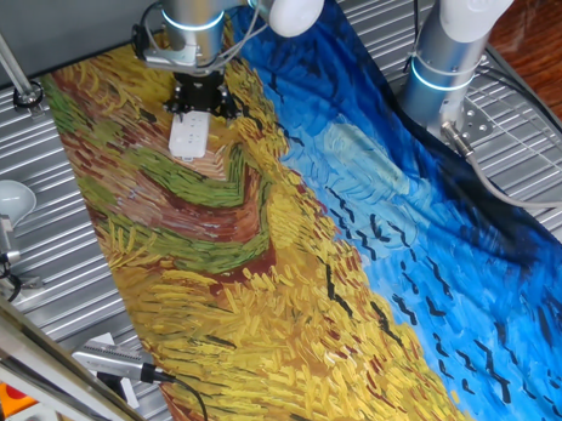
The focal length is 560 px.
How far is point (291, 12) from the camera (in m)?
0.849
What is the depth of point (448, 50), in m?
0.998
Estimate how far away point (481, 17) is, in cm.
92.3
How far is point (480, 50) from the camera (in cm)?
101.0
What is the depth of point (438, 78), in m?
1.061
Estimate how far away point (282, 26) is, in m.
0.865
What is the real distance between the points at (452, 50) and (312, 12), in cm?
27.9
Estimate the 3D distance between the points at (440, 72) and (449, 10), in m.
0.148
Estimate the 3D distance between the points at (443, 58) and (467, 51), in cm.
4.4
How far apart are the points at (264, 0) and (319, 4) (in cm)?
8.7
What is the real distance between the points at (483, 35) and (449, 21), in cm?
7.6
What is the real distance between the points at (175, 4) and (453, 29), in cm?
46.3
